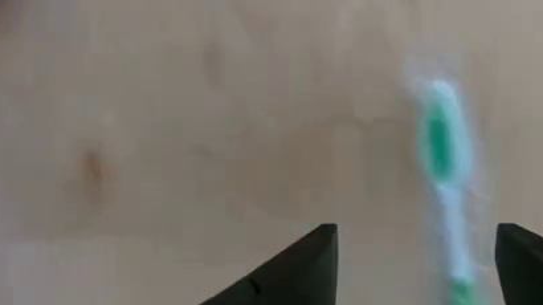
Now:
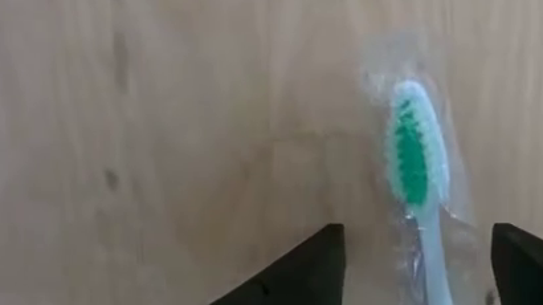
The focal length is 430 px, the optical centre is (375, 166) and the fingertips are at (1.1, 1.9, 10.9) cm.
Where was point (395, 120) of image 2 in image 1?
[428, 115]
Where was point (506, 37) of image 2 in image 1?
[520, 39]
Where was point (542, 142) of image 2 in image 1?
out of view
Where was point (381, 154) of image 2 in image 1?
[416, 139]
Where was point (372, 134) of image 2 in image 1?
[410, 122]
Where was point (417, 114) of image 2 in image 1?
[446, 112]
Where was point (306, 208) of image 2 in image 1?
[358, 179]
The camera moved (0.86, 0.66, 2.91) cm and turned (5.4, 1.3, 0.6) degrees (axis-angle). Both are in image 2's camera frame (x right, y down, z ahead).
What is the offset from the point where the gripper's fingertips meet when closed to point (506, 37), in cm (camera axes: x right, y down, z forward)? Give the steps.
In image 1: (520, 39)
Lens distortion: small
With the camera's turn undone = (520, 39) rotated by (-5.4, -1.3, -0.6) degrees = (505, 81)
Shift in y = 81 - 37 = 44 px
Pixels from centre = 81 - 166 = -85 px
Depth = (focal length * move down - pixels from centre * move ahead) / shift = (430 * 0.66 - (-85) * 2.91) / 44 = (283.8 - (-247.35)) / 44 = 531.15 / 44 = 12.1 cm
Right of the camera = (x - centre x) * depth / focal length = (506 - 375) * 12.1 / 430 = 3.7 cm
Down from the camera = (y - centre y) * depth / focal length = (37 - 166) * 12.1 / 430 = -3.6 cm
Offset = (right, down, depth) - fingertips = (3.7, -3.6, 12.1) - (1.1, 1.9, 10.9) = (2.6, -5.5, 1.2) cm
Between the fingers? no
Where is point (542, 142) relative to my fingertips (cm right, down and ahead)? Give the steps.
In image 1: out of view, so can't triangulate
Depth ~ 12.2 cm
Right of the camera = (x - centre x) * depth / focal length = (542 - 375) * 12.2 / 430 = 4.7 cm
Down from the camera = (y - centre y) * depth / focal length = (142 - 166) * 12.2 / 430 = -0.7 cm
Offset = (right, down, depth) - fingertips = (4.7, -0.7, 12.2) - (1.1, 1.9, 10.9) = (3.6, -2.6, 1.3) cm
Between the fingers? no
